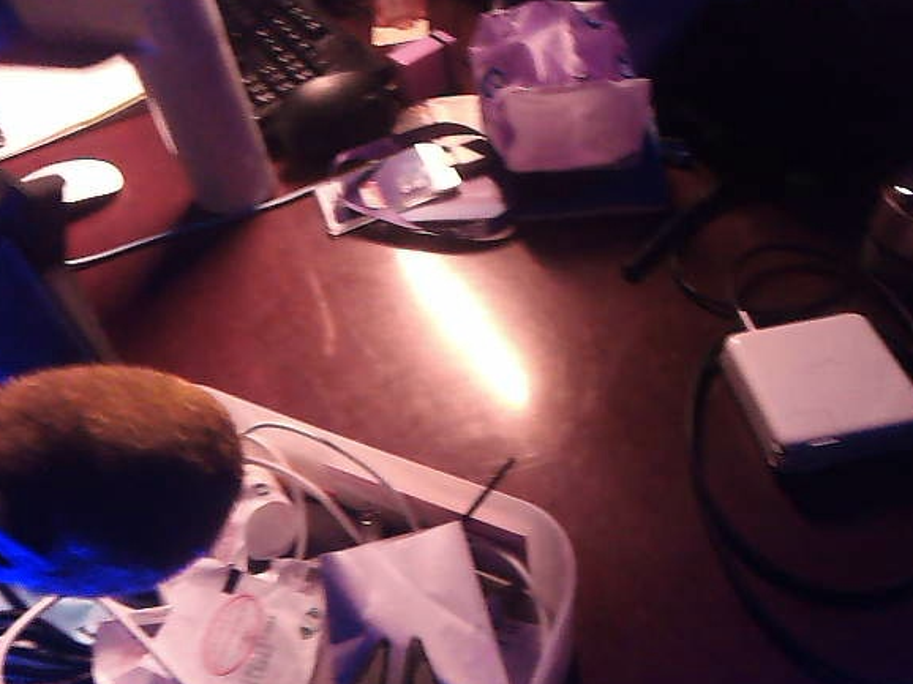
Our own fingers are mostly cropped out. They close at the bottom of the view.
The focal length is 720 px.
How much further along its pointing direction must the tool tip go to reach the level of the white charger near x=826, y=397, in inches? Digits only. 10.0
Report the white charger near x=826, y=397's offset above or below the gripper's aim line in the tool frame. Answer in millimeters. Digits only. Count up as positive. -124
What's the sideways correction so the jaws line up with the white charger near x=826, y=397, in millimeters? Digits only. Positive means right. 190
